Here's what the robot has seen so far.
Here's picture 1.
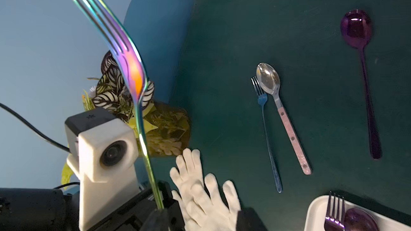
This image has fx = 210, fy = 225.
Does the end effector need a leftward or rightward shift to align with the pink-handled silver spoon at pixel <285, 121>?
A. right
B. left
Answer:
A
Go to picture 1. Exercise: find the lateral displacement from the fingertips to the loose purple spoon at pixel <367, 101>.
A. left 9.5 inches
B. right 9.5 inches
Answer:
B
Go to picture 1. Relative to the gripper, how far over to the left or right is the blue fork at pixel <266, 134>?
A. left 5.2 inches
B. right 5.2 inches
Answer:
B
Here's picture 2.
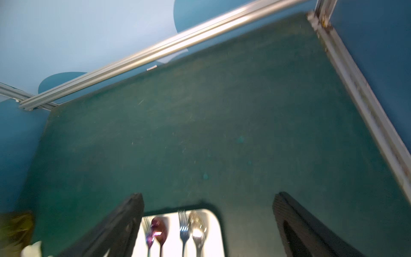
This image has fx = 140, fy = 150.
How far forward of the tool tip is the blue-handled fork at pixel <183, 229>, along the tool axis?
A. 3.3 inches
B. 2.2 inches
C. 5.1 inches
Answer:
C
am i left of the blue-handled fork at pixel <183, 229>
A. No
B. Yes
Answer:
A
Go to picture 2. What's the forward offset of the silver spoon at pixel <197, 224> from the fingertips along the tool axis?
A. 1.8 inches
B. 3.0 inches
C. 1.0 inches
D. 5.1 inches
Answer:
D
